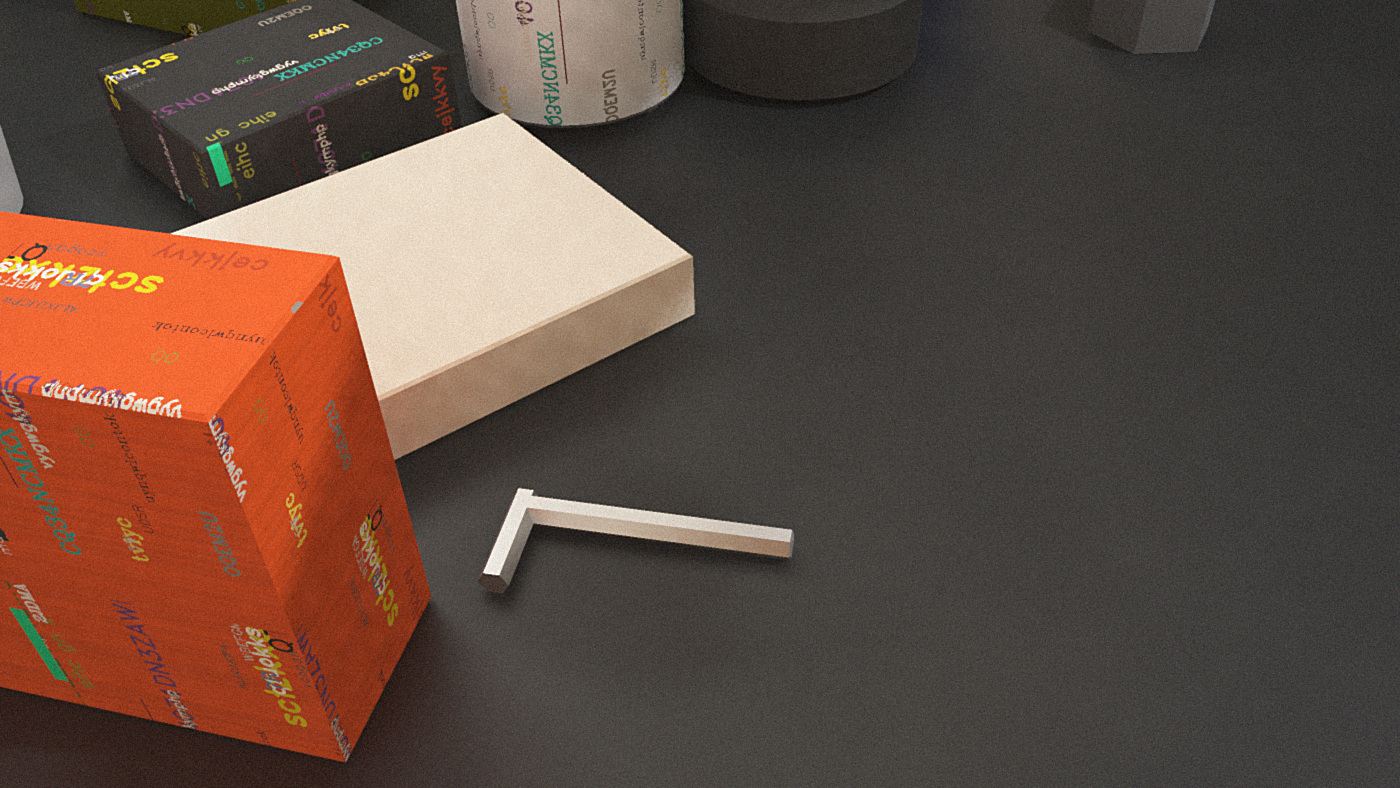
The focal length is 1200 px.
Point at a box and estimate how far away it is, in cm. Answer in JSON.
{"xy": [279, 102], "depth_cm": 35.2}
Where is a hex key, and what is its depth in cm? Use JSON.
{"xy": [621, 526], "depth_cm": 25.9}
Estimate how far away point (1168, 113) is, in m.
0.395
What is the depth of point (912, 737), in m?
0.225
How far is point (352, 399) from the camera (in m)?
0.205
